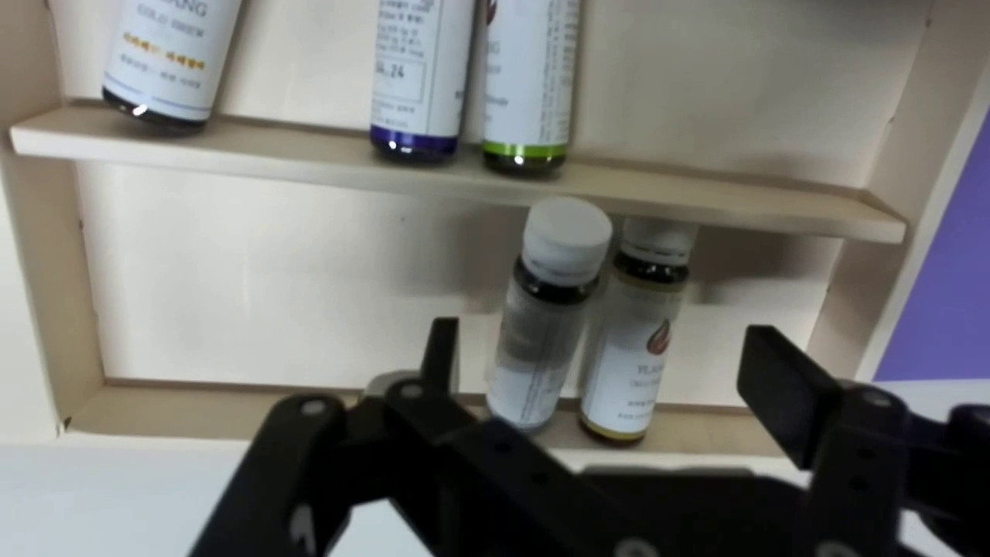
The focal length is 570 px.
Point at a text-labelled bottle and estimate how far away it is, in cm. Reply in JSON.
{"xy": [647, 277], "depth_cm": 17.1}
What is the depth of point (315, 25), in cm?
15.4
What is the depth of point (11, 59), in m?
0.137
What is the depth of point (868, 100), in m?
0.177
